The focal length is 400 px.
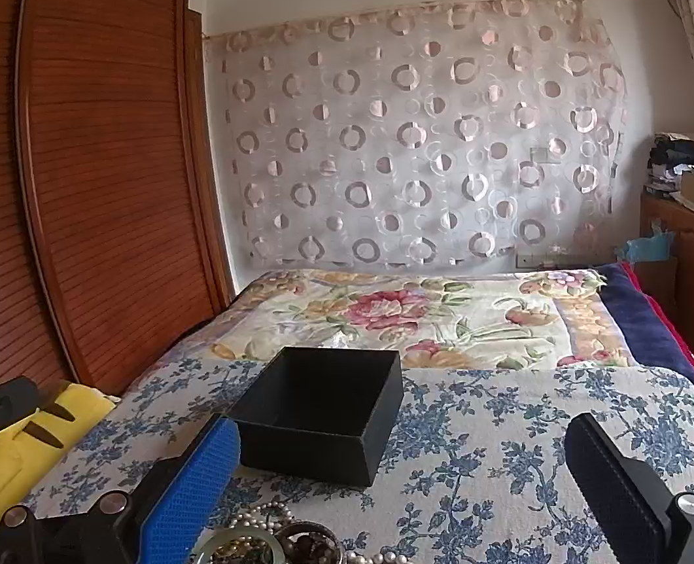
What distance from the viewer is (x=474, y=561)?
0.679 ft

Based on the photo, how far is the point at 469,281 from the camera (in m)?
1.441

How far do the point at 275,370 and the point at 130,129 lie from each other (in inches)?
41.91

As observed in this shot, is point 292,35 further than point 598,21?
Yes

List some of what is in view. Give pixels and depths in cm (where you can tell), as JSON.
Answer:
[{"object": "dark bracelet", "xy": [315, 559]}, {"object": "open black box", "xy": [322, 411], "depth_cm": 39.2}, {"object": "cloth", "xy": [535, 519], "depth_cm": 22.5}]

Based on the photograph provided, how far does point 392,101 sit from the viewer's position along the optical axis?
1992 mm

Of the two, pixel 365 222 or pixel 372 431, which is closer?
pixel 372 431

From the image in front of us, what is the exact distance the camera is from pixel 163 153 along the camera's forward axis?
1.227 meters

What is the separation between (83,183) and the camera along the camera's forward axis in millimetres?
900

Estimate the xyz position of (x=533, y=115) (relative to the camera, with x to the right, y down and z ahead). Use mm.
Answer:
(936, -886, 1806)

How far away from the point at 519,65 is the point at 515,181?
64.5 cm

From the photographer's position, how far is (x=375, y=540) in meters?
0.240

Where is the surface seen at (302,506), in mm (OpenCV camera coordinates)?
(-40, 175, 281)

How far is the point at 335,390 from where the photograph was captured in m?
0.410

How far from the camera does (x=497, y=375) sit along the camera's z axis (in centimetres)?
40.1

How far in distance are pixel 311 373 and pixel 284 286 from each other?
112.8 cm

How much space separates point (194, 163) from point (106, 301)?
634mm

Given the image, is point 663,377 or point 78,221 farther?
point 78,221
